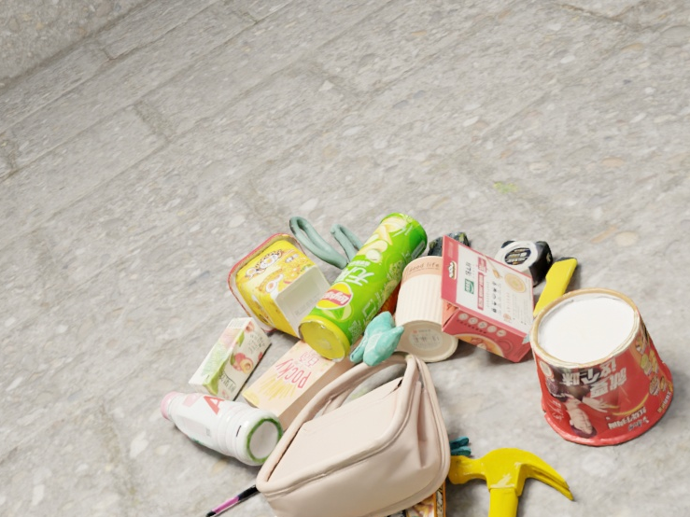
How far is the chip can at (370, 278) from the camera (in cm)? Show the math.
Edge pixels: (417, 221), (314, 350)
Physical size parallel to the image plane: about 21.3 cm
Apparent size = sqrt((417 - 314)^2 + (350 - 221)^2) = 165 px
Focal length: about 860 px
Depth = focal length * physical size / apparent size = 860 * 21.3 / 165 = 111.0 cm
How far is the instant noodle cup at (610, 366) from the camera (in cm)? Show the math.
Edge pixels: (601, 289), (601, 445)
Physical size parallel to the image plane: about 15.9 cm
Apparent size = 445 - 289 = 156 px
Depth = focal length * physical size / apparent size = 860 * 15.9 / 156 = 87.7 cm
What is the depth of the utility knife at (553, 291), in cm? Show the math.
Edge pixels: (565, 258), (538, 315)
Physical size parallel to the image plane: about 7.3 cm
Apparent size = sqrt((565 - 538)^2 + (315 - 258)^2) = 63 px
Depth = focal length * physical size / apparent size = 860 * 7.3 / 63 = 99.7 cm
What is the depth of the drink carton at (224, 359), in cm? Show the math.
Edge pixels: (256, 321), (207, 394)
Physical size parallel to the image plane: about 11.8 cm
Apparent size = sqrt((256 - 207)^2 + (394 - 321)^2) = 88 px
Depth = focal length * physical size / apparent size = 860 * 11.8 / 88 = 115.3 cm
